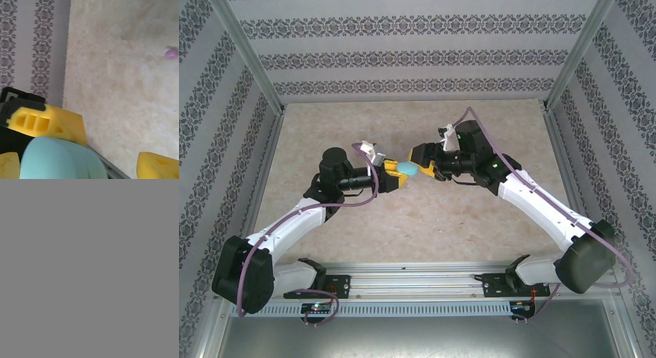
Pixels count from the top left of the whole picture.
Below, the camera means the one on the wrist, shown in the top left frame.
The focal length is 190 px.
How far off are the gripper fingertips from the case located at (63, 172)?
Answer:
It measures 11 millimetres.
